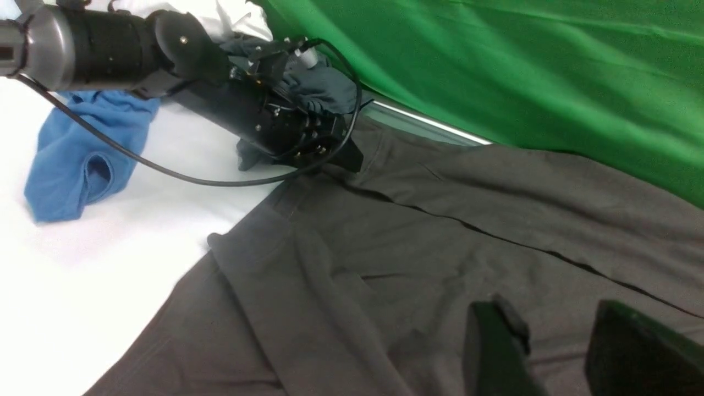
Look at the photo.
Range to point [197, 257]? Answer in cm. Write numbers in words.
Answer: fifty-four centimetres
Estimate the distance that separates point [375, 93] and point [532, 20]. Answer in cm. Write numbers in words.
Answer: twenty-five centimetres
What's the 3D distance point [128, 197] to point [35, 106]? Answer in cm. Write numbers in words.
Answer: twenty-eight centimetres
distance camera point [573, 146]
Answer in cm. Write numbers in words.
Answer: fifty-eight centimetres
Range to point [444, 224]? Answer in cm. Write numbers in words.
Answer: fifty-six centimetres
